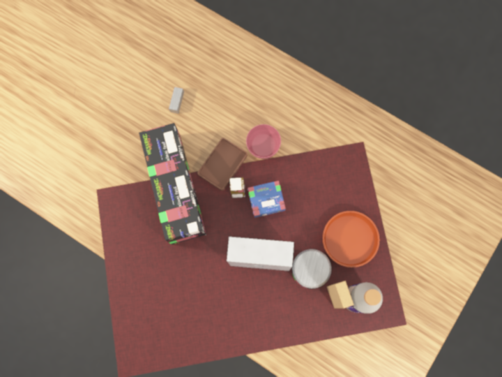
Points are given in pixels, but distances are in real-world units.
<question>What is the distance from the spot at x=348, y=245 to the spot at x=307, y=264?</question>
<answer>about 110 millimetres</answer>
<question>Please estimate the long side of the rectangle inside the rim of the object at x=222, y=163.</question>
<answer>about 103 millimetres</answer>
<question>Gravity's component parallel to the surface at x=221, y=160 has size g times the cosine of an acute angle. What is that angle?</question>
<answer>about 90 degrees</answer>
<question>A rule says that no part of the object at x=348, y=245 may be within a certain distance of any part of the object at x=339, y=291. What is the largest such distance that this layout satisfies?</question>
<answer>about 41 millimetres</answer>
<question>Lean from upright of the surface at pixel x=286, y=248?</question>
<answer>about 90 degrees</answer>
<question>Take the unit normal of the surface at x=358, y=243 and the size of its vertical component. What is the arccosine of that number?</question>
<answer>about 0 degrees</answer>
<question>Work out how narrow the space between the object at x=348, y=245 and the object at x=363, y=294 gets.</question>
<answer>about 38 millimetres</answer>
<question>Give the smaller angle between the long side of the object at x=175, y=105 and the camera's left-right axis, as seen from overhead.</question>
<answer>about 78 degrees</answer>
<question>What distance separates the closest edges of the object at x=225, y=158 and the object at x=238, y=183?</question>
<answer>about 11 millimetres</answer>
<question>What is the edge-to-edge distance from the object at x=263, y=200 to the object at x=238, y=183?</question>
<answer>about 8 millimetres</answer>
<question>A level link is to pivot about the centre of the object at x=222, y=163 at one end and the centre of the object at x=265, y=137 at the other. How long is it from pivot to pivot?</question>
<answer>about 107 millimetres</answer>
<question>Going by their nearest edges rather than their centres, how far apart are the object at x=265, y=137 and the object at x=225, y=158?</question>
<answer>about 8 millimetres</answer>
